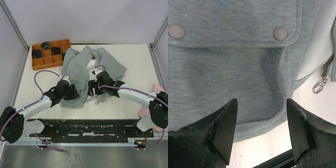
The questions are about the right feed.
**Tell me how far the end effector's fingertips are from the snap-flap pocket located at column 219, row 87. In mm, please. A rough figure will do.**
approximately 68 millimeters

